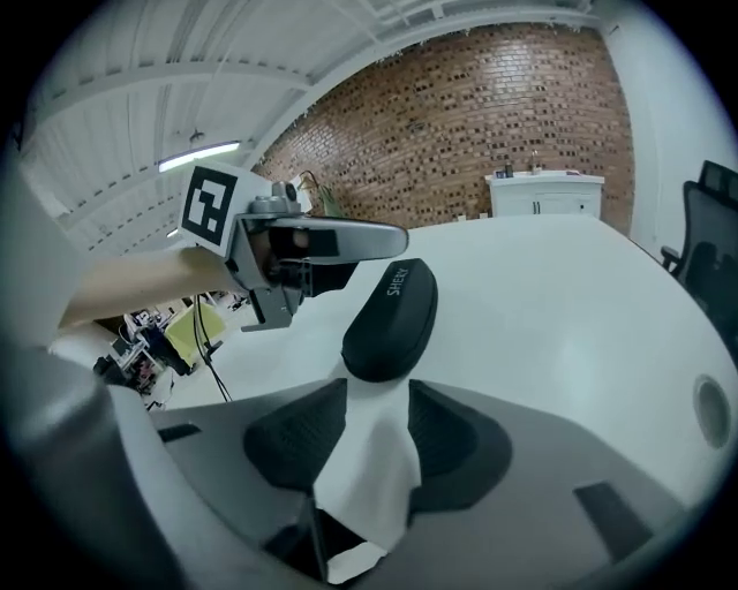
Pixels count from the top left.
The z-distance from the camera to the surface at column 444, row 181 is 5.3 feet.
Of the surface at column 247, row 210 and the surface at column 287, row 305, the one farther from the camera is the surface at column 287, row 305.
Between the surface at column 256, row 207 and the surface at column 413, row 206, the one that comes first in depth is the surface at column 256, row 207.
